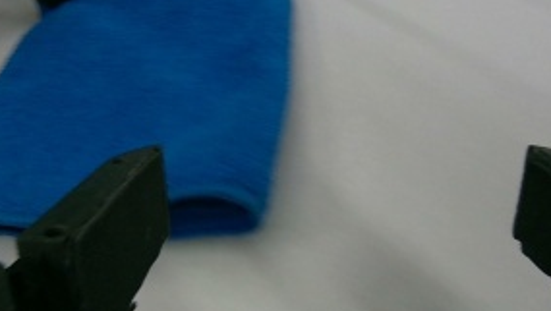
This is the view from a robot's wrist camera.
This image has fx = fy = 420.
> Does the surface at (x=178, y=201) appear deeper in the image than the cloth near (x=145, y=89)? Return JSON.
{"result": false}
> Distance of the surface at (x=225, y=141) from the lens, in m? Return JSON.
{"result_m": 0.173}
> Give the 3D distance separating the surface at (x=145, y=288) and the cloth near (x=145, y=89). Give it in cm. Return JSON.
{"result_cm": 9.4}
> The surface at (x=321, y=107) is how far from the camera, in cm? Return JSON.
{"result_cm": 19.3}
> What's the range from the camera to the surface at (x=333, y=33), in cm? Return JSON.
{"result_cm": 21.9}
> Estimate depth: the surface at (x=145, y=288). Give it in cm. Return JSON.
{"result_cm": 15.7}
